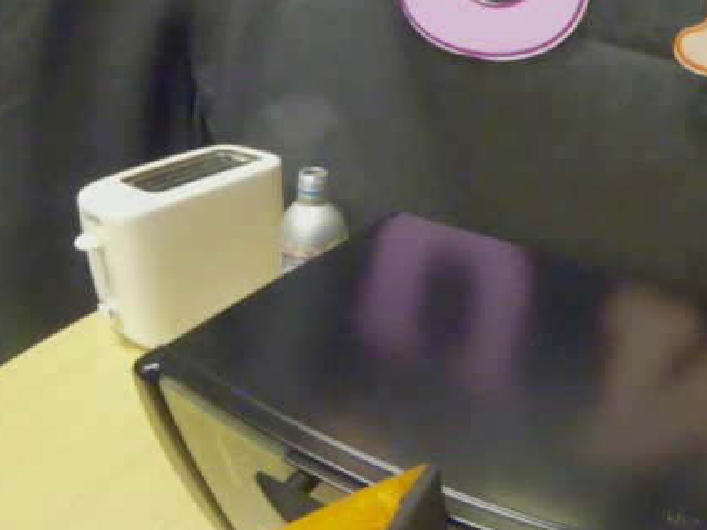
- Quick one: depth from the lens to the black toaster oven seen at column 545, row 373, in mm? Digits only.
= 204
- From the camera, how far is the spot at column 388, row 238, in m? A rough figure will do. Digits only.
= 0.32
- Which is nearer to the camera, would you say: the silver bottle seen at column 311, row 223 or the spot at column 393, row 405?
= spot at column 393, row 405
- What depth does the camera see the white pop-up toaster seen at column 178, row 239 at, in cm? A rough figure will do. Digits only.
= 50
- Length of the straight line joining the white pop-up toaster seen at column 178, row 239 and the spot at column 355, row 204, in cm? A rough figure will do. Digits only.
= 31
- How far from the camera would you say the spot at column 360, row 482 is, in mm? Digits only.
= 165
